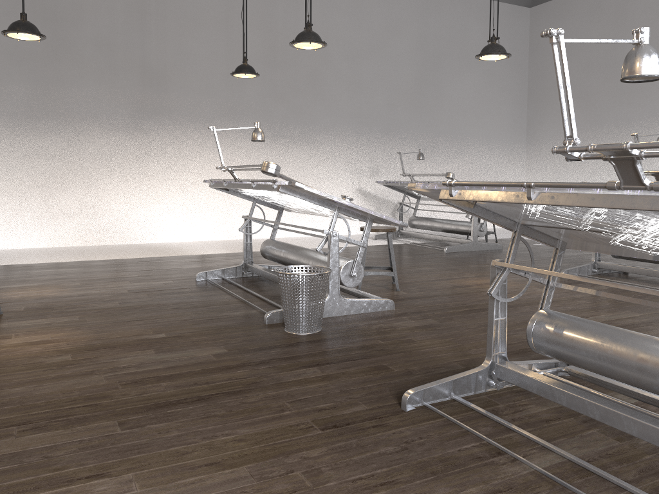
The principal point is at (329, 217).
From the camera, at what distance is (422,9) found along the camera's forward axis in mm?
10105

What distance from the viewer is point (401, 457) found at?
74.7 inches

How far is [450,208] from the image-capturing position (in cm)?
1067

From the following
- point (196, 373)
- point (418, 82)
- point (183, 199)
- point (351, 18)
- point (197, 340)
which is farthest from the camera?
point (418, 82)

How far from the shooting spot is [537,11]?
1114 cm

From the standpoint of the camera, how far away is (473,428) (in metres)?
2.12

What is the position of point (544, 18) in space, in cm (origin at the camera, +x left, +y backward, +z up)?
(-415, -1098, 383)

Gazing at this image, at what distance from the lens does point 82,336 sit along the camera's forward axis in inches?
130

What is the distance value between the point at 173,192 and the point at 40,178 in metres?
1.73

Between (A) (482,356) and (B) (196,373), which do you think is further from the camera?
(A) (482,356)

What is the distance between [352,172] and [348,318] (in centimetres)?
603

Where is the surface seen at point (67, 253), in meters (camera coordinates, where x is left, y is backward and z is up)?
(3.22, -7.02, -0.44)

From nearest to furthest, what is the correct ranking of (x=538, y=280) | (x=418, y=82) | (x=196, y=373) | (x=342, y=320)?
(x=538, y=280)
(x=196, y=373)
(x=342, y=320)
(x=418, y=82)

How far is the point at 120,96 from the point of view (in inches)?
310

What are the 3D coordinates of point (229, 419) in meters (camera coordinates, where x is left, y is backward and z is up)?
(0.38, -2.18, -0.78)

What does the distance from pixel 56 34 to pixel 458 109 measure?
22.2ft

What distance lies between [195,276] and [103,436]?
124 inches

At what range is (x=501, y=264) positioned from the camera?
2.38 metres

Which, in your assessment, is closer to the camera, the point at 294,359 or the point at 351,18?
the point at 294,359

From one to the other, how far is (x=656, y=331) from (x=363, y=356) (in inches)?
75.8

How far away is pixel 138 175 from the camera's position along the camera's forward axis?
8.04 m

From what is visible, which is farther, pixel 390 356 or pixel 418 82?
pixel 418 82

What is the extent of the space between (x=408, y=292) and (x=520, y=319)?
3.52ft
